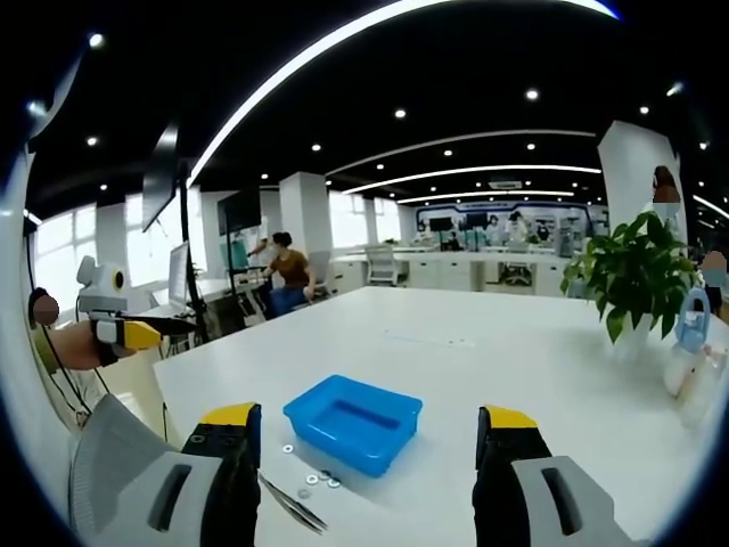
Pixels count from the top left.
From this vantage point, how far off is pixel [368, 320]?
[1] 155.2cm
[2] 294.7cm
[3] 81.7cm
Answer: 3
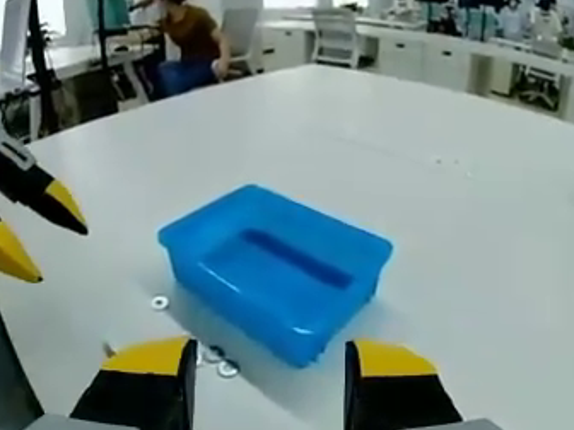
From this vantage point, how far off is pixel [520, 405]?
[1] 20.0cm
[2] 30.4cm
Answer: 1
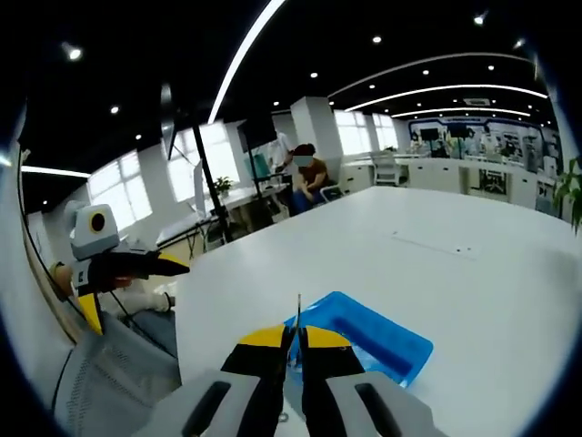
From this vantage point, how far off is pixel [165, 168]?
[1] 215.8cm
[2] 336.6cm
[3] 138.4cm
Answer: 2
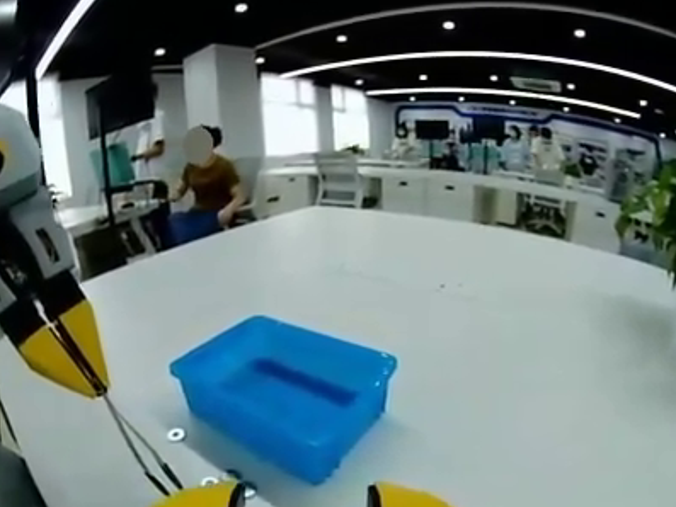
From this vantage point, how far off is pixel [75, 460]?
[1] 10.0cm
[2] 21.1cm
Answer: 2
